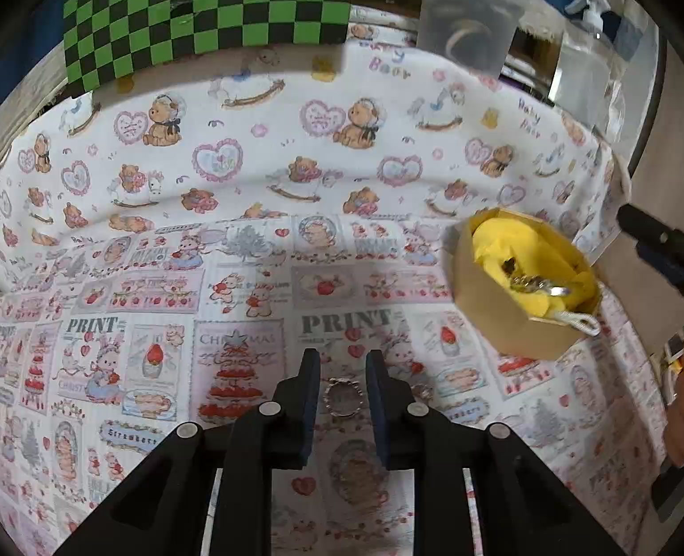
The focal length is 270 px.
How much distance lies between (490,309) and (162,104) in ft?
0.808

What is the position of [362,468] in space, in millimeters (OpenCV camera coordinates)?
(10, 89, 105)

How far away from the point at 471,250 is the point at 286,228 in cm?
13.3

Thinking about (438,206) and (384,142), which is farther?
(438,206)

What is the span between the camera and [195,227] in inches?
7.62

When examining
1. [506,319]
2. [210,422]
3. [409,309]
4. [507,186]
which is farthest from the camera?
[507,186]

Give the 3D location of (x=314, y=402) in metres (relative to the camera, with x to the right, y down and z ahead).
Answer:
(-0.010, 0.043, 0.087)

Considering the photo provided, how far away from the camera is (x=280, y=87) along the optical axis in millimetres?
134

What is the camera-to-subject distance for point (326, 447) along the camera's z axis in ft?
0.365

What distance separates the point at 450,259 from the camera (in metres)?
0.209

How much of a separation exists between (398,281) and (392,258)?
2.1 cm

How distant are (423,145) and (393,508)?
0.228m

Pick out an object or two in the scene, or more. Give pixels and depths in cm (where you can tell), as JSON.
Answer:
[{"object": "worktop", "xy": [162, 345], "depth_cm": 12.9}, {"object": "silver ring", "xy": [343, 397]}, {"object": "pink strawberry-patterned cloth", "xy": [162, 301], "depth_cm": 14.7}]

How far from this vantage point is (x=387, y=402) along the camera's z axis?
8.3 centimetres

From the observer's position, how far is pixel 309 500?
0.091 metres

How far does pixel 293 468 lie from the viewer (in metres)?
0.065

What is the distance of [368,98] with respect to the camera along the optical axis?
5.89 inches

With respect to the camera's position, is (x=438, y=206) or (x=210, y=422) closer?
(x=210, y=422)
